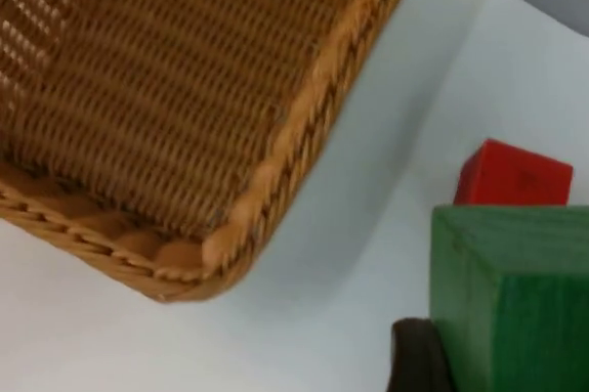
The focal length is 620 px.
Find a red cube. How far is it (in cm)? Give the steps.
Pixel: (504, 174)
Opposite edges: (461, 171), (572, 173)
Size in pixels = sqrt((572 - 461)**2 + (173 - 171)**2) = 111 px
Real size ~ 6.1 cm
Distance = focal length * real size / size in pixels = 620 * 6.1 / 111 = 34.1 cm
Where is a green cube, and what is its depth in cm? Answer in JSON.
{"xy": [543, 292], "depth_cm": 7.6}
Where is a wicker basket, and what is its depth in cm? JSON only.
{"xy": [178, 67], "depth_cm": 37.8}
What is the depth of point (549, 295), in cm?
7.6
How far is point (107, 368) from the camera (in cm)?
33.8
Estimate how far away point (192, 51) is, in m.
0.382
